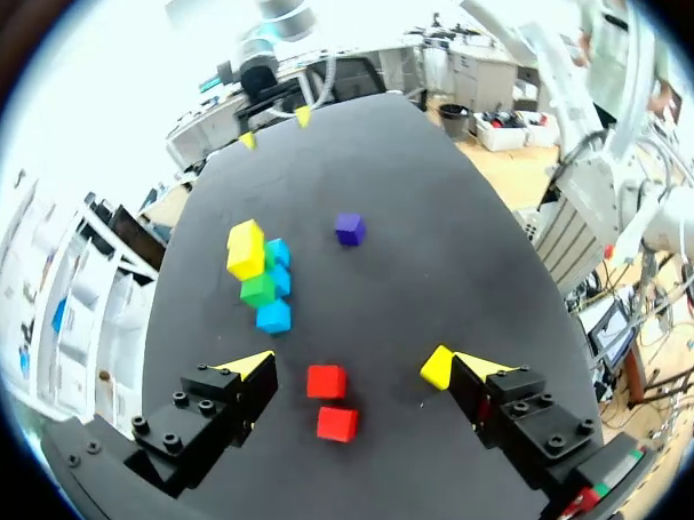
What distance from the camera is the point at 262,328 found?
0.870 feet

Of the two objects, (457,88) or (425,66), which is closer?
(457,88)

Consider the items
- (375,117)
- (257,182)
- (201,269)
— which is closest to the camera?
(201,269)

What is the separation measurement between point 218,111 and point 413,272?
327.8 cm

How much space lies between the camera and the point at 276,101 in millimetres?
361

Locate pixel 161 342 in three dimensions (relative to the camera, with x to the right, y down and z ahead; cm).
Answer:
(-33.9, 14.4, 32.2)

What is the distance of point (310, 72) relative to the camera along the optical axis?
178.4 cm

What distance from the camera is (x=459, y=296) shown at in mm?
251

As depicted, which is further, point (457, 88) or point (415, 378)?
point (457, 88)

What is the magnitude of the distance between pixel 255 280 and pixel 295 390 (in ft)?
0.432

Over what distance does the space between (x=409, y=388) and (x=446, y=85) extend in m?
3.049

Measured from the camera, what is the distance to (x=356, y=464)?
177 mm

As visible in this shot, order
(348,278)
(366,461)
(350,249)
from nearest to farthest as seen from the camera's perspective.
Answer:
(366,461), (348,278), (350,249)

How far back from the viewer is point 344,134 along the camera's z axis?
0.519 meters

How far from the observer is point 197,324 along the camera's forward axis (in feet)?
1.058

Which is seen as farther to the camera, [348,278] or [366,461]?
[348,278]

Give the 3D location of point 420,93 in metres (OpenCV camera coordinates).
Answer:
(0.406, -0.978, 1.108)

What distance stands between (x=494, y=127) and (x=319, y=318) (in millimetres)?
1929

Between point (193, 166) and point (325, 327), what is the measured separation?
9.679ft

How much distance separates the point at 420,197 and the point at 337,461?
14.45 inches

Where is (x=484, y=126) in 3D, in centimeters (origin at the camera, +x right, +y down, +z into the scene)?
(103.3, -104.7, 142.3)

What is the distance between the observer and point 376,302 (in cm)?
27.4

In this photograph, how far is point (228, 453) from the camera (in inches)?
7.95
